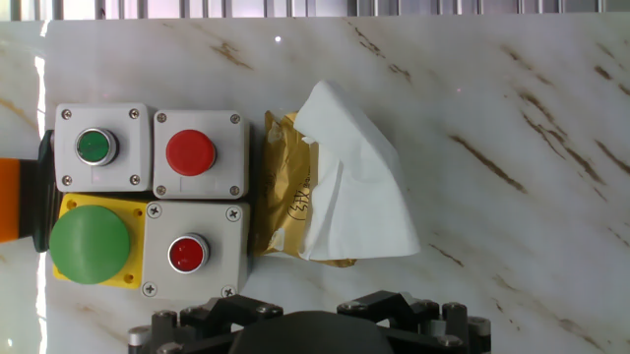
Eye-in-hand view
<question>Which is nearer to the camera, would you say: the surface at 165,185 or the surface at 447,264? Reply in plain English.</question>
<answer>Comparing the surface at 165,185 with the surface at 447,264, the nearer to the camera is the surface at 165,185.</answer>
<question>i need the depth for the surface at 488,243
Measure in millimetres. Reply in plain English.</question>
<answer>By my estimate, the surface at 488,243 is 423 mm from the camera.</answer>
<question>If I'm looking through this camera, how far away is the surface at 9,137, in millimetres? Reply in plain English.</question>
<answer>The range from the camera to the surface at 9,137 is 413 mm.</answer>
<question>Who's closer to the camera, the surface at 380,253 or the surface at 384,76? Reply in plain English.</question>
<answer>Of the surface at 380,253 and the surface at 384,76, nearest the camera position is the surface at 380,253.</answer>
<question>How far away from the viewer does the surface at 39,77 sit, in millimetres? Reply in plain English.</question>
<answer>By my estimate, the surface at 39,77 is 414 mm from the camera.</answer>
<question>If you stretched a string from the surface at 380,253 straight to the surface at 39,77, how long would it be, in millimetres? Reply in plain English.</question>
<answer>The 3D distance between the surface at 380,253 and the surface at 39,77 comes to 352 mm.</answer>
